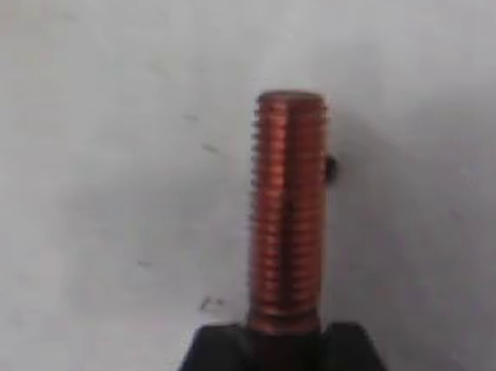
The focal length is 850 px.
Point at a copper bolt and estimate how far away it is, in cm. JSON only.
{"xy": [286, 198], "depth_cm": 10.0}
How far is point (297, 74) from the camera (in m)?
0.121
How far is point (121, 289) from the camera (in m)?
0.134
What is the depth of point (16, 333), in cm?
13.8
